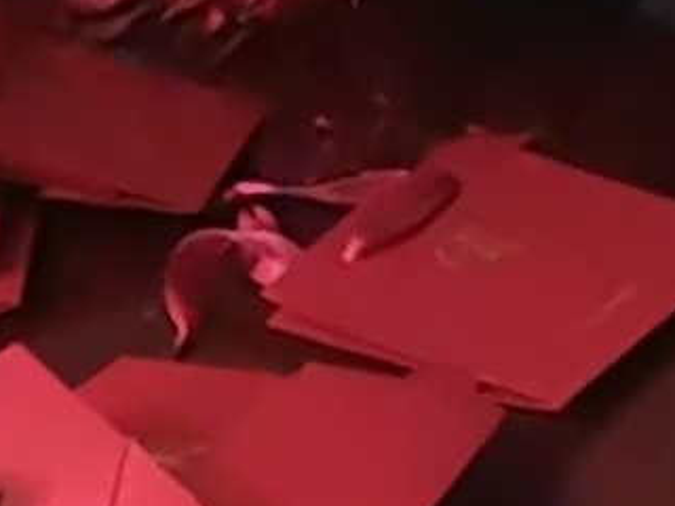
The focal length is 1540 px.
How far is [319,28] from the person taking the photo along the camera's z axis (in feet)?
3.049

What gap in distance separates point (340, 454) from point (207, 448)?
0.050 m

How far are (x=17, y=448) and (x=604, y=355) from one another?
21.2 centimetres

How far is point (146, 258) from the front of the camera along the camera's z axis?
2.182ft

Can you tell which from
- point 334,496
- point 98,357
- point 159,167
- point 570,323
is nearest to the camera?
point 334,496

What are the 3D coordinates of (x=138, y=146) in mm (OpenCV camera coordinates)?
(-92, -49, 718)

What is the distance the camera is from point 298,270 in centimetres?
60.8

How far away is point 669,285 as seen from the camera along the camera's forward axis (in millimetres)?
565

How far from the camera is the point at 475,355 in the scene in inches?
21.10

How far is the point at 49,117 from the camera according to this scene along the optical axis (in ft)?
2.316

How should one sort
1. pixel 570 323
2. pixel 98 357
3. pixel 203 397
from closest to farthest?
pixel 203 397 < pixel 570 323 < pixel 98 357

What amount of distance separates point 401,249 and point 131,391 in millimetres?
142

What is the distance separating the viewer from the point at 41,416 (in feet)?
1.428

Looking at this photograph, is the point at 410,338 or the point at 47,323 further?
the point at 47,323

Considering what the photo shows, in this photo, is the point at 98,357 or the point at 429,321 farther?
the point at 98,357

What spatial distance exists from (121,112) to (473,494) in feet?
0.944

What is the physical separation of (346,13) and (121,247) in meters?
0.301

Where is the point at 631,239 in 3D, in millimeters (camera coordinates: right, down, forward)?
(113, -5, 588)

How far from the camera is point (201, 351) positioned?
59.4 cm

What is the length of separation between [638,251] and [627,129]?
1.513 ft

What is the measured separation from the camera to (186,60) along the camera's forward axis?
34.95 inches

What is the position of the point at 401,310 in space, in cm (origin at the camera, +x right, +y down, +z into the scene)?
(2.4, 2.2, 56.9)
